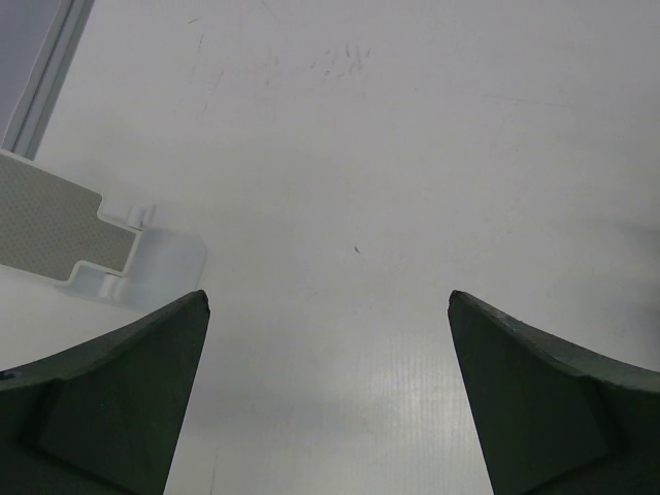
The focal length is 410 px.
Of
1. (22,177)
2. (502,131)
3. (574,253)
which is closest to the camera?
(22,177)

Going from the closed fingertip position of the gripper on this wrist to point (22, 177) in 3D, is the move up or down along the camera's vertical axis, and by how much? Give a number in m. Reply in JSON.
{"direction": "up", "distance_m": 0.060}

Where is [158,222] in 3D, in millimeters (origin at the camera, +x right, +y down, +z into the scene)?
(-148, -27, 342)

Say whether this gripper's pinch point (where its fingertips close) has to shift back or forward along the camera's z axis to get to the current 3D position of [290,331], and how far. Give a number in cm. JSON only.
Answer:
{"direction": "forward", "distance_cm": 17.0}

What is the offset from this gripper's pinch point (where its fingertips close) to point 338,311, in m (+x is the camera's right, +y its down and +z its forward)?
(0.007, 0.029, 0.176)

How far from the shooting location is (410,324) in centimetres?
32.5

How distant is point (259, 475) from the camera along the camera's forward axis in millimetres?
289

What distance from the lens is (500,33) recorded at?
1.364 ft

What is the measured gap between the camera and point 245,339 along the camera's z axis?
31.6cm

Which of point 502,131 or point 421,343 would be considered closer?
point 421,343

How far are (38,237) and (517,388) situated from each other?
25.7 cm

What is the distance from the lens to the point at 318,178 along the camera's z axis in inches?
14.14

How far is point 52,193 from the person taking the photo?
0.239 meters

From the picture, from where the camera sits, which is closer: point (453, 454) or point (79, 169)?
point (453, 454)

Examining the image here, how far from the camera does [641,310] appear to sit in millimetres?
334

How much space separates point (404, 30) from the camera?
1.353 feet

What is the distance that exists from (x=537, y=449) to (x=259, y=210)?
0.966ft

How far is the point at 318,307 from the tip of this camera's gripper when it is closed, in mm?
179

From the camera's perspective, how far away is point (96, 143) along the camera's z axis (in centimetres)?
36.1

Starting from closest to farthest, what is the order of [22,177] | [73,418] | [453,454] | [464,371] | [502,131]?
[73,418], [464,371], [22,177], [453,454], [502,131]

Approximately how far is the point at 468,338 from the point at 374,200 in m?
0.239

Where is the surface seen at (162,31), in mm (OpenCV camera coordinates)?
(-170, -223, 401)

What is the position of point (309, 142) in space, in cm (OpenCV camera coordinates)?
(-2.1, -10.1, 36.9)

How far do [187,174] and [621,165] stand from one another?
399 mm

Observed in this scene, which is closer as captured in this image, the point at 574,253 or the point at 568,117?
the point at 574,253

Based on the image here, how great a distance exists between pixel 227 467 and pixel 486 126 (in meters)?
0.365

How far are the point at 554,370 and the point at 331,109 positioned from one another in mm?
344
